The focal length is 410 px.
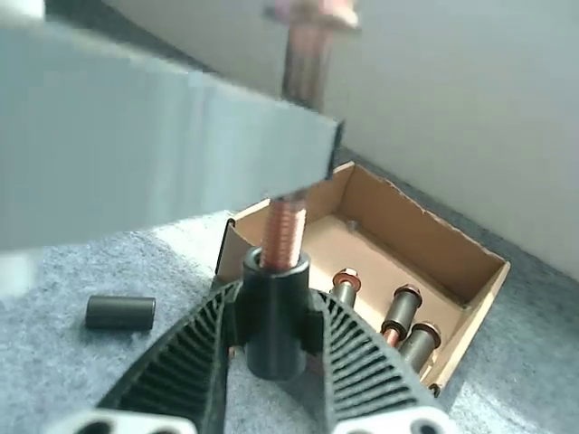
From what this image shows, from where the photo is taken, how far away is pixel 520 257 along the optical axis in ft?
1.382

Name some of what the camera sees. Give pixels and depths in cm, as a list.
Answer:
- loose black sleeve [119,312]: 22.4 cm

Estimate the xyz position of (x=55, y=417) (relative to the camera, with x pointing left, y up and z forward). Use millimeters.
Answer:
(113, -92, 188)

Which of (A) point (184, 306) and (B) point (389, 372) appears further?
(A) point (184, 306)

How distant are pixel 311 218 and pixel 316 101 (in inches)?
9.84

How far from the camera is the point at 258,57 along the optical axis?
20.79 inches

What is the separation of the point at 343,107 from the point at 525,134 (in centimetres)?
19.7

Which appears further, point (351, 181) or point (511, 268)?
point (511, 268)

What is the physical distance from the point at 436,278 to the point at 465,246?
0.131 ft

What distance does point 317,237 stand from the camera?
1.133 feet

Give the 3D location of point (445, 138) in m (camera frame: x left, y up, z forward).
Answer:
(-0.155, 0.084, 0.437)

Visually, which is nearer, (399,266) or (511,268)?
(399,266)

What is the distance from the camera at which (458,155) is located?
1.431 ft

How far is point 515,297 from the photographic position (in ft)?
1.199

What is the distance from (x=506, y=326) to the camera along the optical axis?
0.330 m

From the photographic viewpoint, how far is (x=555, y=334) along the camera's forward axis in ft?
1.120

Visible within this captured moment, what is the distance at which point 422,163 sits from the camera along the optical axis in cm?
46.1

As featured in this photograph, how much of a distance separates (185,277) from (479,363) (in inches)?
8.45
